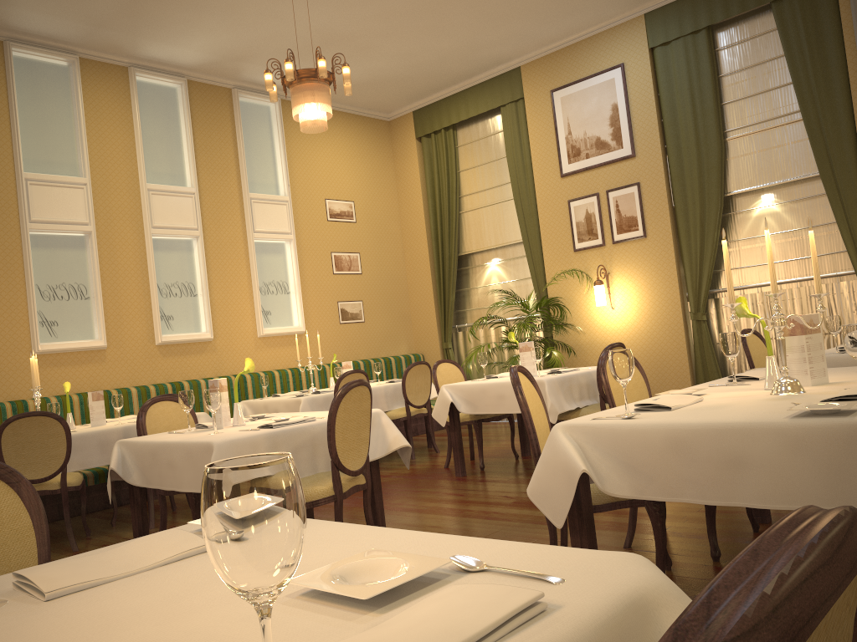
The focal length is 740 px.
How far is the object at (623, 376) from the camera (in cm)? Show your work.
Opposite edges: (620, 348), (627, 418)
Actual span ≈ 24.4 cm
Apparent span = √((627 - 620)² + (418 - 348)²) = 70 px
Depth = focal length × actual span / apparent span = 740 × 24.4 / 70 = 257.9 cm
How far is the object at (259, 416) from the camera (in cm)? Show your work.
Opposite edges: (246, 418), (274, 414)
Actual span ≈ 17.4 cm
Apparent span = √((274 - 246)² + (418 - 414)²) = 28 px
Depth = focal length × actual span / apparent span = 740 × 17.4 / 28 = 459.9 cm
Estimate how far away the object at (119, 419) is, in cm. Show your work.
Opposite edges: (105, 421), (136, 418)
Actual span ≈ 26.7 cm
Apparent span = √((136 - 105)² + (421 - 418)²) = 31 px
Depth = focal length × actual span / apparent span = 740 × 26.7 / 31 = 637.4 cm
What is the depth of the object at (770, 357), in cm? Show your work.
Opposite edges: (739, 297), (775, 385)
Actual span ≈ 37.6 cm
Apparent span = √((775 - 739)² + (385 - 297)²) = 95 px
Depth = focal length × actual span / apparent span = 740 × 37.6 / 95 = 292.9 cm
